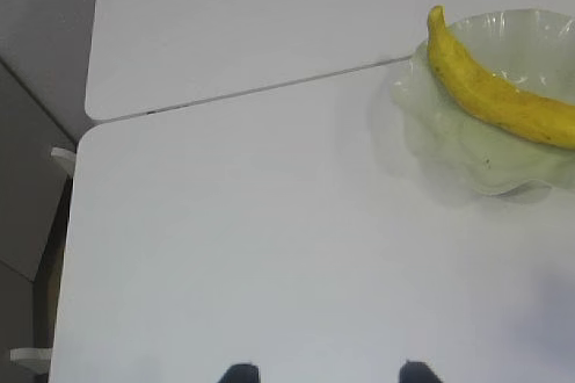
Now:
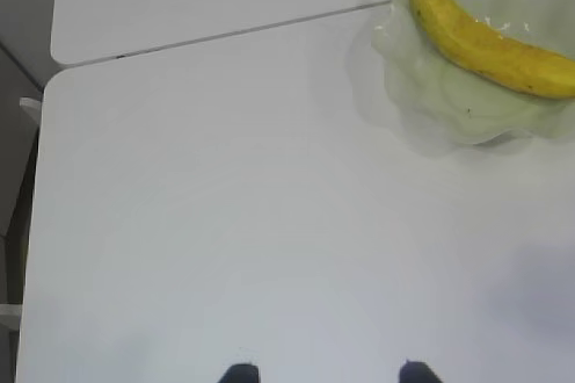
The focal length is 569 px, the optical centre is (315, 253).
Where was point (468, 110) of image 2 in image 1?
[487, 161]
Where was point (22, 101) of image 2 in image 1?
[53, 151]
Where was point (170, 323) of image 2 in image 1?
[195, 371]
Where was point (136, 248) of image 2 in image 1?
[162, 297]
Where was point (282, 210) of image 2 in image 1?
[305, 259]
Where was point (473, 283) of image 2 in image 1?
[496, 333]
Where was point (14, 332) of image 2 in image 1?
[41, 375]
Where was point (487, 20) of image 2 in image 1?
[504, 74]
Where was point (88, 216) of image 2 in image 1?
[117, 265]
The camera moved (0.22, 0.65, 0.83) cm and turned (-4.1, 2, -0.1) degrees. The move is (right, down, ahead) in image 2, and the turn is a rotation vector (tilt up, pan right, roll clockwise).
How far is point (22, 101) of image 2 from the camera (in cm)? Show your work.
Same point in image 1: (53, 151)
Lens distortion: small
Without the rotation = (53, 151) rotated by (4.1, -2, 0.1) degrees = (24, 106)
Shift in y = 106 - 101 = 5 px, too small to triangulate
Depth by eye ≈ 145.2 cm
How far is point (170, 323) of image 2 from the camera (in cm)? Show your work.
Same point in image 1: (195, 371)
Lens distortion: small
Without the rotation = (195, 371) rotated by (4.1, -2, 0.1) degrees = (176, 330)
Shift in y = 330 - 323 = 7 px, too small to triangulate
Depth by eye ≈ 49.9 cm
